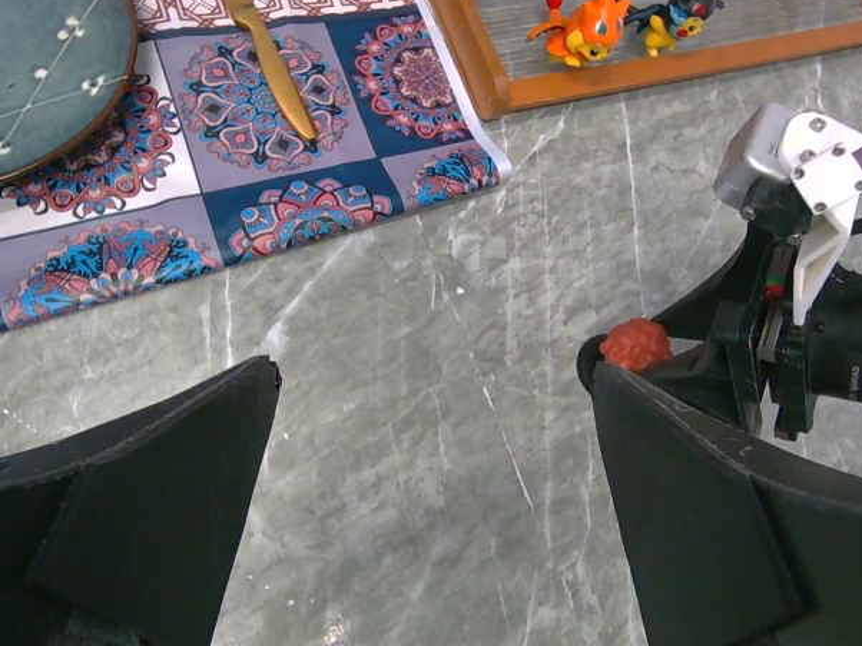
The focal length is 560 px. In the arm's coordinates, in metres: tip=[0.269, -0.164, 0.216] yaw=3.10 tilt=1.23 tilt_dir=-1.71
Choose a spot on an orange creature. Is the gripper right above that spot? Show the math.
Orange creature: at (583, 37)
Spot straight below the gripper: (357, 441)
Offset right in the picture ≈ 0.124 m
Offset up in the picture ≈ 0.265 m
Picture right, in the arm's axes = (cos(yaw), sin(yaw)) = (cos(3.10), sin(3.10)) = (-0.999, 0.042)
Picture up, in the arm's axes = (-sin(yaw), cos(yaw)) = (-0.042, -0.999)
Move = offset right × picture right + offset up × picture up = 0.124 × (-0.999, 0.042) + 0.265 × (-0.042, -0.999) = (-0.135, -0.260) m
New position = tip + move = (0.269, -0.164) + (-0.135, -0.260) = (0.134, -0.424) m
Length of the move = √((-0.135)² + (-0.260)²) = 0.293 m
Lined up (within 0.02 m)? 0.293 ≥ 0.02, so no
